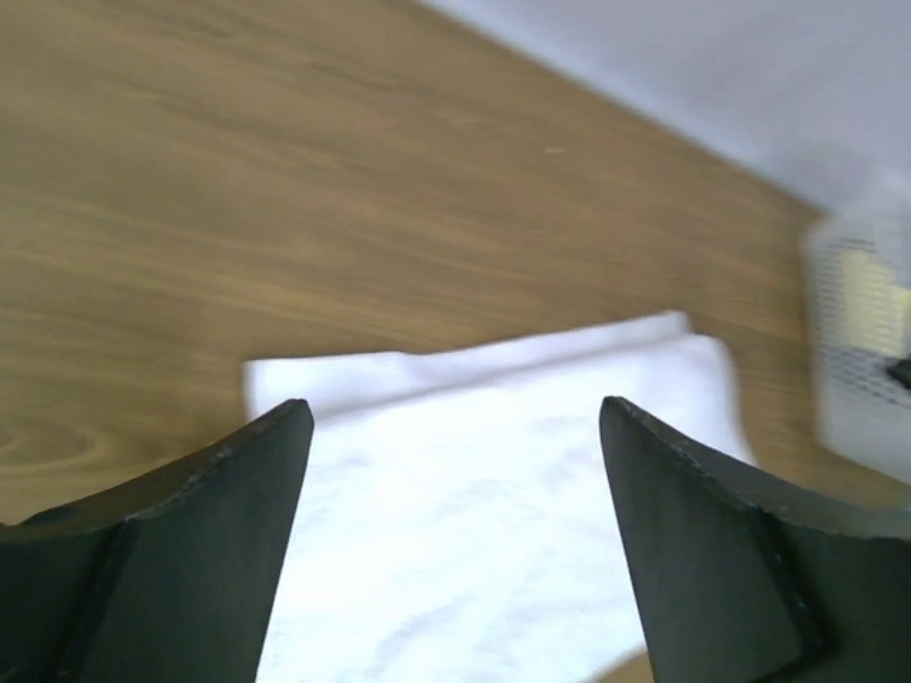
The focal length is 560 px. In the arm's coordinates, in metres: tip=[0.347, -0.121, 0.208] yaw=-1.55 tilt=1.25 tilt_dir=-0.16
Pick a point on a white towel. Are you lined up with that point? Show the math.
White towel: pixel (457, 551)
Spot straight below the gripper: (295, 468)
Error right in the image ~ 0.102 m
Error up in the image ~ -0.048 m
Image right, in the arm's axes = (cos(yaw), sin(yaw)) = (cos(-1.55), sin(-1.55)) = (0.021, -1.000)
Image up, in the arm's axes = (-sin(yaw), cos(yaw)) = (1.000, 0.021)
Move = error right * image right + error up * image up = 0.102 * (0.021, -1.000) + (-0.048) * (1.000, 0.021) = (-0.046, -0.103) m
Target = tip + move = (0.347, -0.121) + (-0.046, -0.103) = (0.301, -0.224) m
Distance to move = sqrt((-0.046)**2 + (-0.103)**2) = 0.113 m
Lined up (within 0.02 m)? 0.113 >= 0.02, so no
